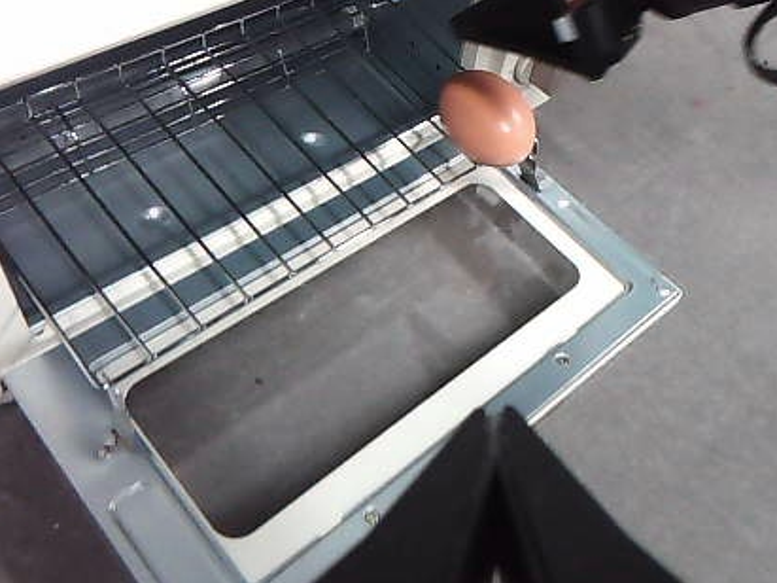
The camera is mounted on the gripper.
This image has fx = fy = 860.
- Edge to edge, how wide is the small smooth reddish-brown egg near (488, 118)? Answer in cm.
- About 4.2 cm
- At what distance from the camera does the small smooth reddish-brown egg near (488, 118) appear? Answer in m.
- About 0.415 m
